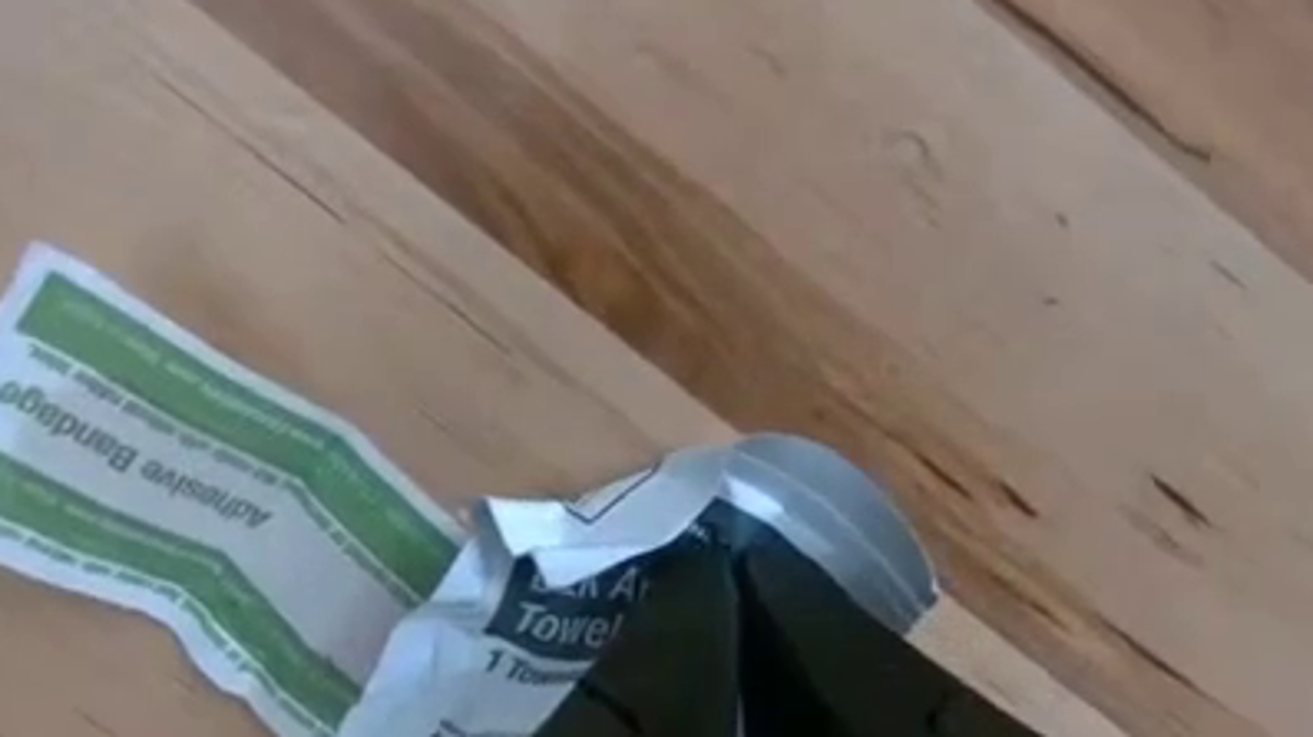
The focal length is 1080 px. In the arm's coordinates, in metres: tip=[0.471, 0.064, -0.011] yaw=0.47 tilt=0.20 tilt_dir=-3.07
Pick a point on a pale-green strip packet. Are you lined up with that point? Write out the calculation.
Pale-green strip packet: at (163, 484)
Going straight down, the gripper lands at: (749, 585)
Gap right in the image ≈ -0.061 m
Gap up in the image ≈ 0.010 m
Image right, in the arm's axes = (cos(yaw), sin(yaw)) = (cos(0.47), sin(0.47)) = (0.892, 0.453)
Image up, in the arm's axes = (-sin(yaw), cos(yaw)) = (-0.453, 0.892)
Move = gap right × image right + gap up × image up = -0.061 × (0.892, 0.453) + 0.010 × (-0.453, 0.892) = (-0.059, -0.019) m
Target = tip + move = (0.471, 0.064) + (-0.059, -0.019) = (0.412, 0.045) m
Distance to move = √((-0.059)² + (-0.019)²) = 0.062 m
Lined up (within 0.02 m)? 0.062 ≥ 0.02, so no
